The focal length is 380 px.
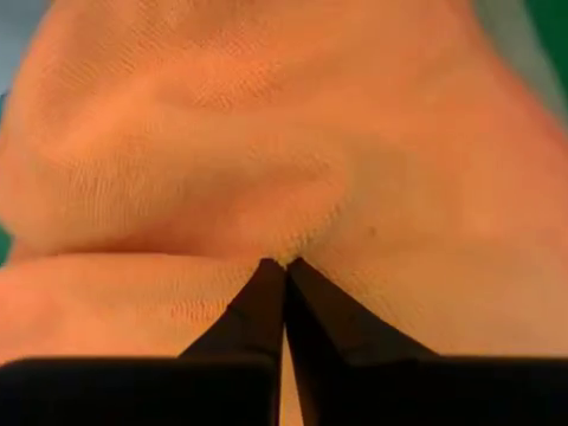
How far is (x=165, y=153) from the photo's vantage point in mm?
109

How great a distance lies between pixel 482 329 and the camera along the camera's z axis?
0.425 feet

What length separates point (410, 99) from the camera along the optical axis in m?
0.13

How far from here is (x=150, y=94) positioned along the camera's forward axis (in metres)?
0.11

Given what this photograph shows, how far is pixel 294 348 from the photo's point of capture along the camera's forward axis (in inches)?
3.60

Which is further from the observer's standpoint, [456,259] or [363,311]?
[456,259]

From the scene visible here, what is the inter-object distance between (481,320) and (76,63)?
0.15m

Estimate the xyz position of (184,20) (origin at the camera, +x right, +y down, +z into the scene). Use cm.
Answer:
(-2.9, -5.6, 11.0)

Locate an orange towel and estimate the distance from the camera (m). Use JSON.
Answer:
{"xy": [259, 154], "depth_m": 0.111}

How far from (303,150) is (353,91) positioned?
0.03 meters

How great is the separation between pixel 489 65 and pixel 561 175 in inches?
1.73

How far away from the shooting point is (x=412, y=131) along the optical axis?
12.6cm

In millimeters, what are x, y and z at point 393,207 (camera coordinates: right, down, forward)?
(33, -2, 123)

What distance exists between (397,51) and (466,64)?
2.4cm

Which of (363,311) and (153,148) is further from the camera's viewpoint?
(153,148)

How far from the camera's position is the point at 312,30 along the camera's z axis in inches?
4.58

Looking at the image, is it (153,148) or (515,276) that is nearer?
(153,148)

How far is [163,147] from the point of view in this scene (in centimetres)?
10.9
